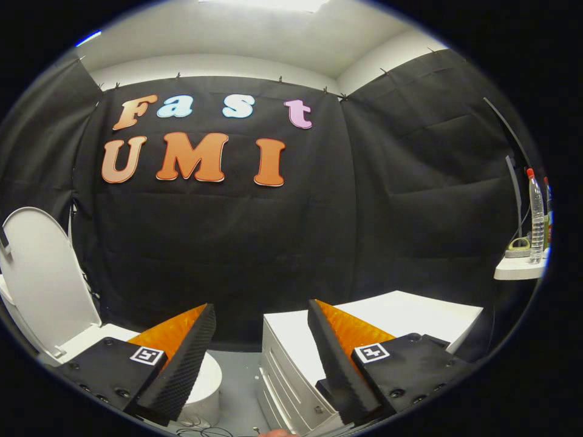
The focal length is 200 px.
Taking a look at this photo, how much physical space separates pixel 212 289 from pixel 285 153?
96.9cm

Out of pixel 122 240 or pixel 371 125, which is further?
pixel 371 125

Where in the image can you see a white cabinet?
[294, 359]

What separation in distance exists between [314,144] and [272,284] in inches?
38.60

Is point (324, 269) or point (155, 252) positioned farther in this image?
point (324, 269)

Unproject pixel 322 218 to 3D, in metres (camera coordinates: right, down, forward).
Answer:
(0.176, -0.002, 1.111)

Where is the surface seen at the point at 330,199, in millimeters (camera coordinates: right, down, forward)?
(228, -123, 1129)

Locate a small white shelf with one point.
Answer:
(518,268)

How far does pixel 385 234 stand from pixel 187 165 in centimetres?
114.9

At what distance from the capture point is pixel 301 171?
108.4 cm

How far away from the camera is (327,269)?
1111mm

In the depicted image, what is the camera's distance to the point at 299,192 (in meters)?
1.077

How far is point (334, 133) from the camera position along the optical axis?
118.5cm

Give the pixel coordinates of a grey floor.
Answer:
(236, 379)

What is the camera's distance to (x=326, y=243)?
1.114m

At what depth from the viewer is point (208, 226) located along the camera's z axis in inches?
36.93

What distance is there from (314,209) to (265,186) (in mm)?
309

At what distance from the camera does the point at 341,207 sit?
1.149 metres

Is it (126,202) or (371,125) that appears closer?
(126,202)

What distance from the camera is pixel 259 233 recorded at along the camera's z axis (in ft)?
3.312

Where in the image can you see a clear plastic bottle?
(536, 218)
